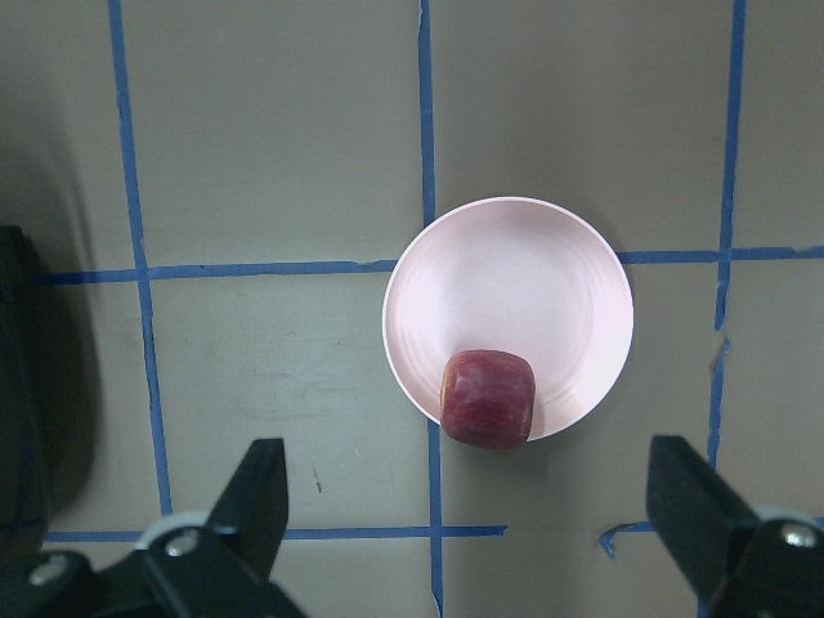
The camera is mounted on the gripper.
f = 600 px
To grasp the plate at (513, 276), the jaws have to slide right.
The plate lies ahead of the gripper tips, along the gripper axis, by 0.334 meters.
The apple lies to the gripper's right.
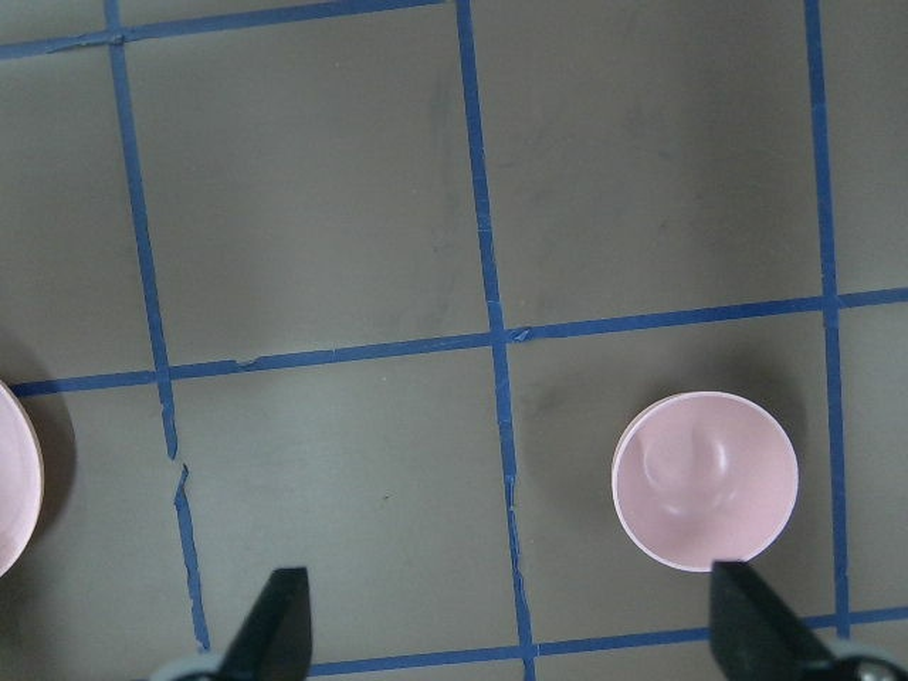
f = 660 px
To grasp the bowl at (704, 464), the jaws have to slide right.
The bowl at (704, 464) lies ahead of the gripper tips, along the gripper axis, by 0.302 meters.
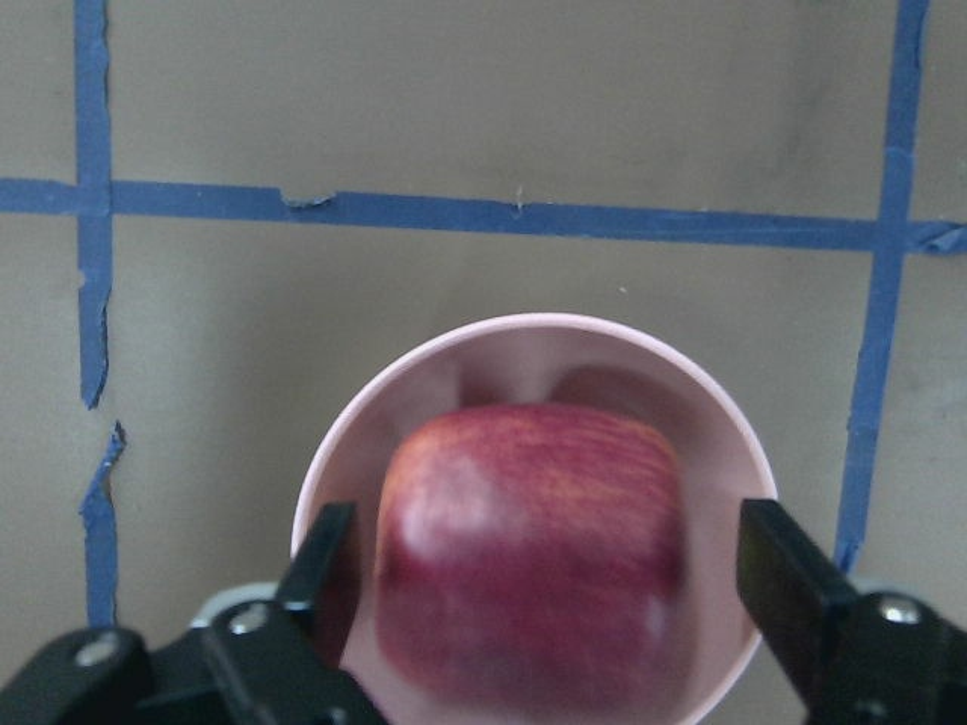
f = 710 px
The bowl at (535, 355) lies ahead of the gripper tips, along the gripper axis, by 0.064 meters.
